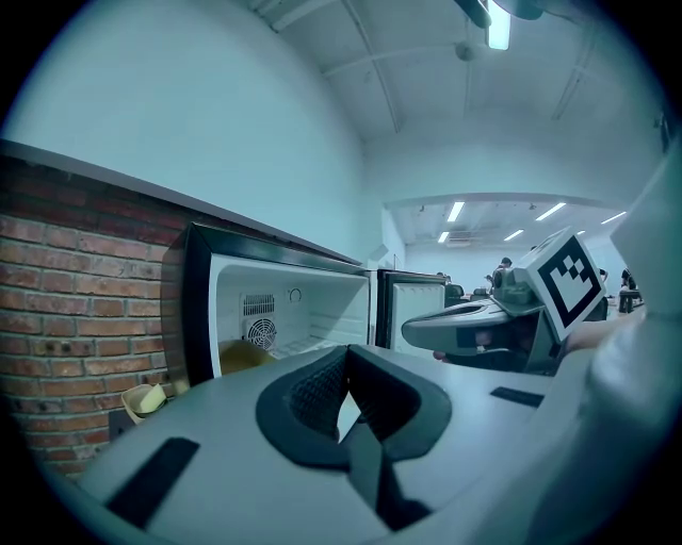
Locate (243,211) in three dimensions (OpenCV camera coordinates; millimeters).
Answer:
(-367, -216, 518)

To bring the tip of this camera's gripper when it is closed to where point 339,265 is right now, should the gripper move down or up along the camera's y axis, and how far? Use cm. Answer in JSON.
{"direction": "up", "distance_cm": 6.1}

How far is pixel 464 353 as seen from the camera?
115 millimetres

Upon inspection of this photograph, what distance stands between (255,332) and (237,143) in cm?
66.9

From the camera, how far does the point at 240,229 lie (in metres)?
0.623

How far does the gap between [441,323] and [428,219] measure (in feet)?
15.245

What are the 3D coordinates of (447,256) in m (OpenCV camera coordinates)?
(3.593, -0.479, 4.984)

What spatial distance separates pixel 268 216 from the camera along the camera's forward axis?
0.624 m

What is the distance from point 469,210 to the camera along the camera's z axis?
3403mm

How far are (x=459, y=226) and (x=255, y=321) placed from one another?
225.11 inches

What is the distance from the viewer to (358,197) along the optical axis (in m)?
1.627

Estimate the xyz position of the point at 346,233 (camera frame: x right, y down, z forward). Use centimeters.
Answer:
(3.3, -31.3, 136.3)

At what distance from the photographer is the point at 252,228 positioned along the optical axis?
66.7cm

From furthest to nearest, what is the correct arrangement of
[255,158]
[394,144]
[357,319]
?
[394,144] > [255,158] > [357,319]

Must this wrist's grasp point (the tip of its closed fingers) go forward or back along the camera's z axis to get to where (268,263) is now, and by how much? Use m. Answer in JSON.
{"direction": "forward", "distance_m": 0.054}

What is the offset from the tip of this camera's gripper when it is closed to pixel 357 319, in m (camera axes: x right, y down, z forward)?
(0.033, 0.088, 0.329)

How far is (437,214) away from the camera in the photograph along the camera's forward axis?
3.636 meters

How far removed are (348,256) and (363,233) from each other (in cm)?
44.9

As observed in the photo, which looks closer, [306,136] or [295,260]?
[295,260]

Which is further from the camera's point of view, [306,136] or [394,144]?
[394,144]

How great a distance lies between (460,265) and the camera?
15.706 ft

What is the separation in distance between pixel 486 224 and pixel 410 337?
19.639ft

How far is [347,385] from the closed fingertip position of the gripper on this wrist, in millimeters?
30

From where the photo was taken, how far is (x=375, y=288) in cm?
44.7

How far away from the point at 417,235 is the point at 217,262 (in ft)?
18.542

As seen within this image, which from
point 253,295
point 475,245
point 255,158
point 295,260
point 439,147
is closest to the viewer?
point 295,260
